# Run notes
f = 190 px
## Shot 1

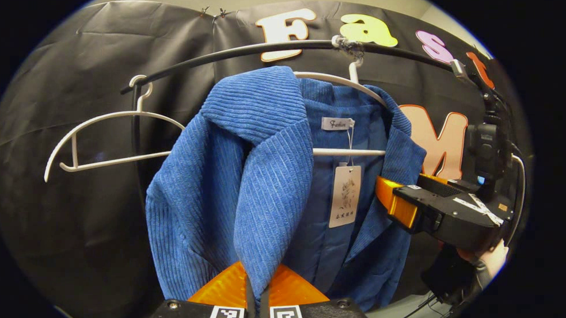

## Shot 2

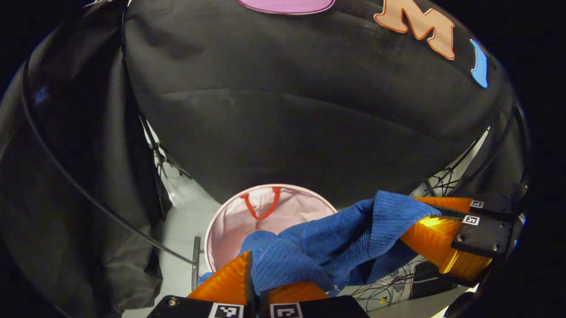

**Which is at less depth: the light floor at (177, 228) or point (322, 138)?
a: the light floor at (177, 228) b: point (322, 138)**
b

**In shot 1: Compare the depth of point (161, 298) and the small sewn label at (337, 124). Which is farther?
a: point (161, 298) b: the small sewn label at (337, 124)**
a

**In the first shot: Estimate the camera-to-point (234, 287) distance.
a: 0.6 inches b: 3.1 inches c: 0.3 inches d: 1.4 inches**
b

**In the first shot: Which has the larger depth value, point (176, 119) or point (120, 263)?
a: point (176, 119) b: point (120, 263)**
a

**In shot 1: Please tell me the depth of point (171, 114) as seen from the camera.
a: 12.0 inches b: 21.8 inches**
b

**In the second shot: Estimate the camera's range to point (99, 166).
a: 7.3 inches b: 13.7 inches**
b

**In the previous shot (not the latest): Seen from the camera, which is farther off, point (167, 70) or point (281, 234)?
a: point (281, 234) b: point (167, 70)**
b

